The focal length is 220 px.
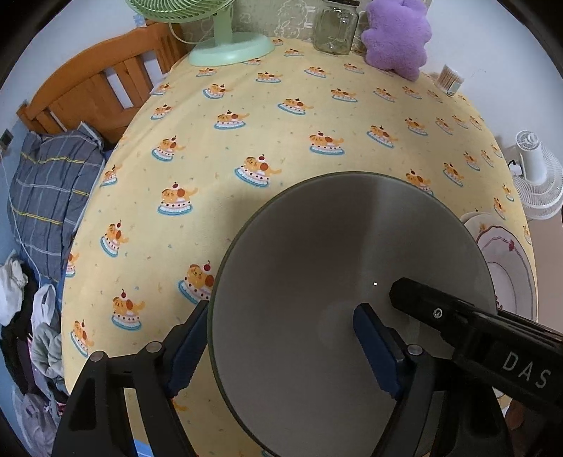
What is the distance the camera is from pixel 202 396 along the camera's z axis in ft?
0.419

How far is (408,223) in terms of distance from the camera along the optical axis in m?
0.097

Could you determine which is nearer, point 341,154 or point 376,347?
point 376,347

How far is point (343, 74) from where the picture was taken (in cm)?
29.0

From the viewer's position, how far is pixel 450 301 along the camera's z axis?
69mm

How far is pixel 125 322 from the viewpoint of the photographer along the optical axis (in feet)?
0.477

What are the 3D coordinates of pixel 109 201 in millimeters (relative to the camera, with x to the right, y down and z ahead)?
(-193, -35, 188)

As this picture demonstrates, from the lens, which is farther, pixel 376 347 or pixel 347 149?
pixel 347 149

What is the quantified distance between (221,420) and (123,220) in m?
0.210

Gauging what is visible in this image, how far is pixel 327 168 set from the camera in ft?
0.684

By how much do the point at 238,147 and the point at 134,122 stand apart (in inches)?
7.26

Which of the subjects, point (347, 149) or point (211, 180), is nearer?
point (211, 180)

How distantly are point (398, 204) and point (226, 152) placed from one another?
17.7 cm

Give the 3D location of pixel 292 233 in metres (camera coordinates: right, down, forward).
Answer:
(0.004, 0.002, 0.090)

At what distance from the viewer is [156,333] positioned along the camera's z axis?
14.5 centimetres

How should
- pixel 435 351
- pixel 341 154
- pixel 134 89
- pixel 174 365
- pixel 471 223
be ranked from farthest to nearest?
pixel 134 89 > pixel 341 154 > pixel 471 223 > pixel 435 351 > pixel 174 365

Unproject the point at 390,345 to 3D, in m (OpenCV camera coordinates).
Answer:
(0.041, 0.042, 0.065)

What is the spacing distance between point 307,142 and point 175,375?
0.748ft

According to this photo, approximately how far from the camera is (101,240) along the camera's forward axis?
0.172m

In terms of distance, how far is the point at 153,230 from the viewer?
0.587ft

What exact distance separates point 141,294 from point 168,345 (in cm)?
12.0

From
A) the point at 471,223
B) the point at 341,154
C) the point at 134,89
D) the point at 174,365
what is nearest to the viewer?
the point at 174,365

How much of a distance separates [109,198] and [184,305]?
157 millimetres
